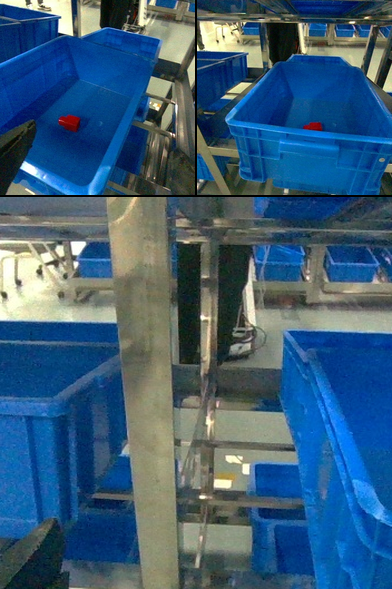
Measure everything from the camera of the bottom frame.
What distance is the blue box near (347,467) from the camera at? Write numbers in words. Fourteen inches.
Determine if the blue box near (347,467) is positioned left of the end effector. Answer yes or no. No.
